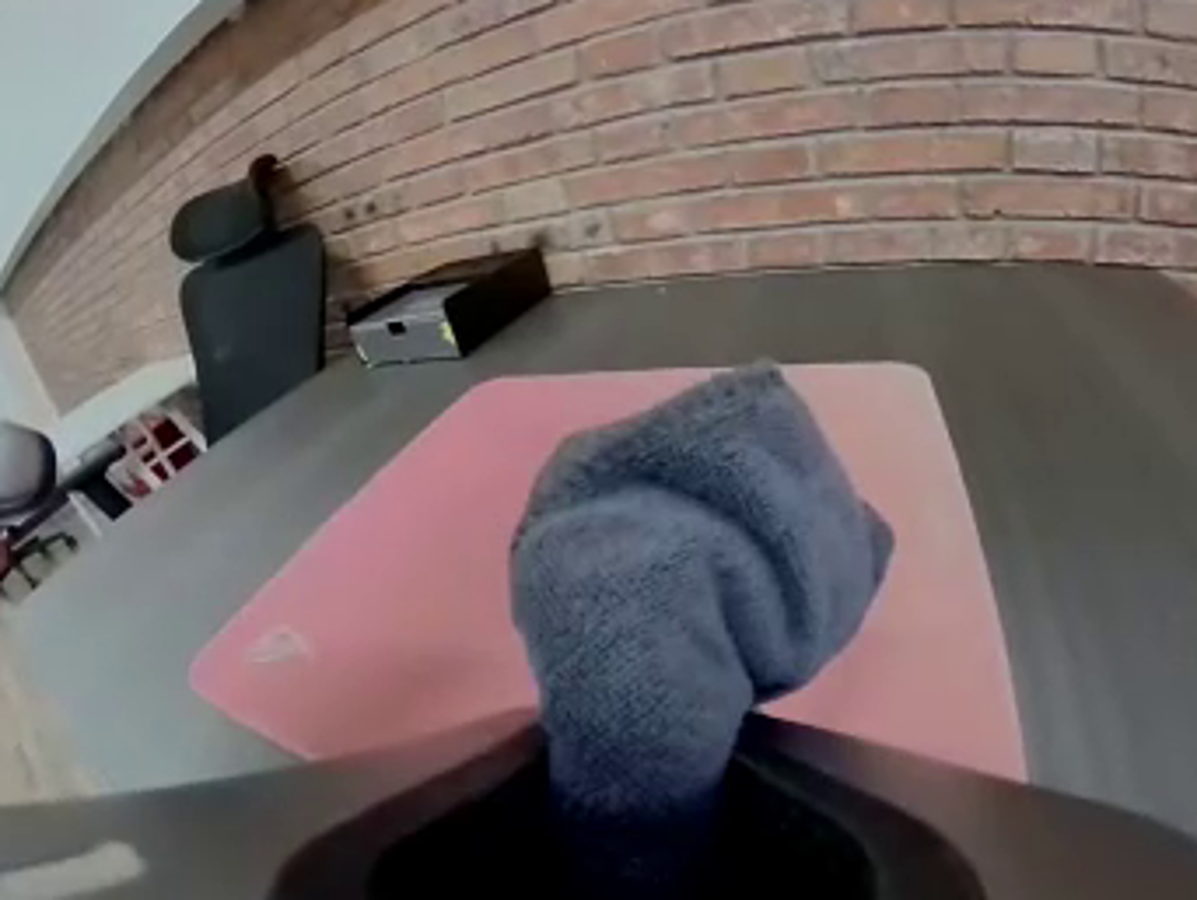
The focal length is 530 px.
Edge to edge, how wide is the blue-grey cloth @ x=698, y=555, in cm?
about 6 centimeters
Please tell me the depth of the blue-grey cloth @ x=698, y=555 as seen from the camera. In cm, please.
about 9 centimeters
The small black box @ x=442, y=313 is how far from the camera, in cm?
about 63 centimeters
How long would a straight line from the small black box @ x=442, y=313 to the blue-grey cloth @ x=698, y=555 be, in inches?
about 25 inches
